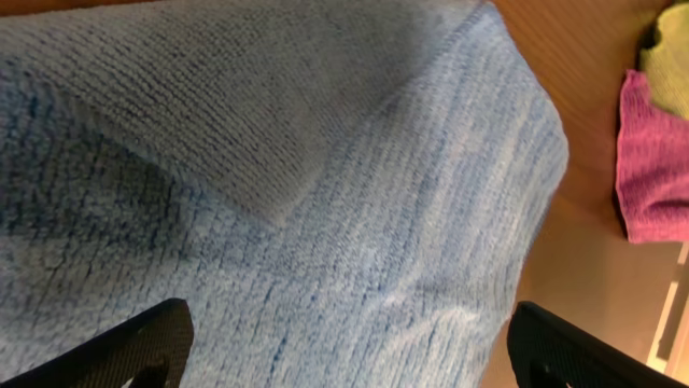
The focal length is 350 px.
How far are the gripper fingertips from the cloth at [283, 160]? About 0.064 m.
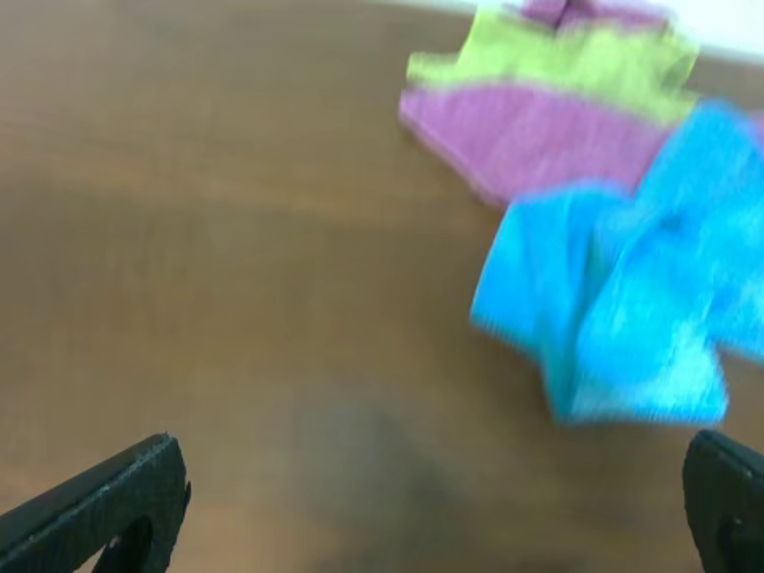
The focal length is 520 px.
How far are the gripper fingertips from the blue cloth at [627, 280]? About 0.172 m.
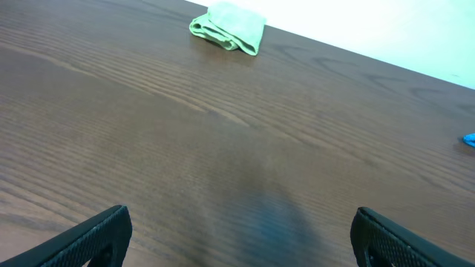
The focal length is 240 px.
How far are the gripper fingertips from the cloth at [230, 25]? About 0.415 m.
